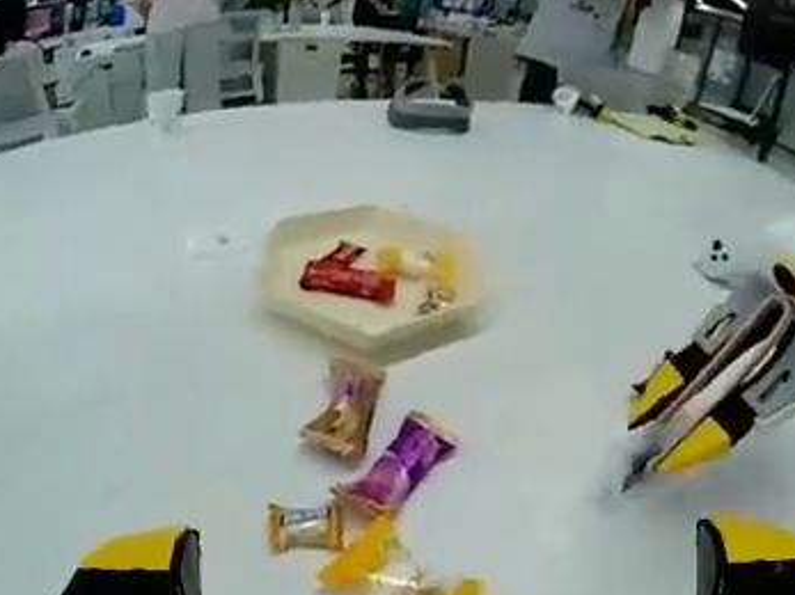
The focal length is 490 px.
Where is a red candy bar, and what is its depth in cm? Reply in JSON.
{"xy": [321, 278], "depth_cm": 41.8}
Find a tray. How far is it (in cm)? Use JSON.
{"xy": [388, 335], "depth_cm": 35.9}
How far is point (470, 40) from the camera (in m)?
4.489
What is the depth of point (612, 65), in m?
1.524
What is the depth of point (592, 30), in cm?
144.2
